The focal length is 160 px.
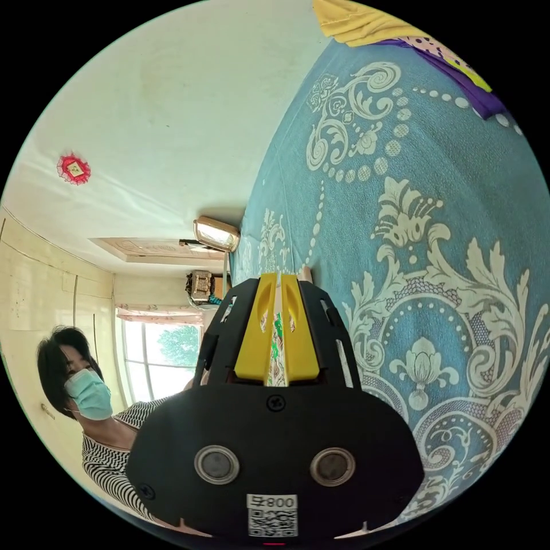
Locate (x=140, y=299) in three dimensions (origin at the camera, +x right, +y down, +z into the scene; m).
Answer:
(-3.479, 0.528, 3.177)

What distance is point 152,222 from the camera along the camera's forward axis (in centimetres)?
119.3

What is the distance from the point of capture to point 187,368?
11.753 feet

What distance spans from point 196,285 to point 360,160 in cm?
327.8

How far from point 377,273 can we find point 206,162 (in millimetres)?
930

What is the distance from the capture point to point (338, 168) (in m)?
0.219

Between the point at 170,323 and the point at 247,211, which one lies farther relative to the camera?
the point at 170,323

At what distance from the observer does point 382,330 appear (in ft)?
0.484

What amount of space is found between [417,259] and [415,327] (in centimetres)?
6.3

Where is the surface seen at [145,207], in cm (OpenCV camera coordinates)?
(-106.5, -57.2, 96.0)

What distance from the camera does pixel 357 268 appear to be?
189 millimetres

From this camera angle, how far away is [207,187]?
872 millimetres

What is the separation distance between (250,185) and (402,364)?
3.429 feet

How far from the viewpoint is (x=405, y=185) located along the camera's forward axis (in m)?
0.117

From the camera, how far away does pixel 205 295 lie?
3010 millimetres

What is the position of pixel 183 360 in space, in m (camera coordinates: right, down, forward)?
(-2.565, 2.209, 3.581)

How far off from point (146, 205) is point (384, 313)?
5.008 feet

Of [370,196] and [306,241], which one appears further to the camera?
[306,241]

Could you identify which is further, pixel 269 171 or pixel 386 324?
pixel 269 171

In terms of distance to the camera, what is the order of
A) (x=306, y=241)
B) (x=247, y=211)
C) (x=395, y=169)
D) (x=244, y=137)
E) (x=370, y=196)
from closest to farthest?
(x=395, y=169), (x=370, y=196), (x=306, y=241), (x=244, y=137), (x=247, y=211)

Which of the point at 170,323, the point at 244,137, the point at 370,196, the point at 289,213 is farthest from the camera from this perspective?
the point at 170,323

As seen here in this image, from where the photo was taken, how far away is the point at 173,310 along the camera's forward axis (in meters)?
3.448

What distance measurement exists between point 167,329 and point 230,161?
4.365 m
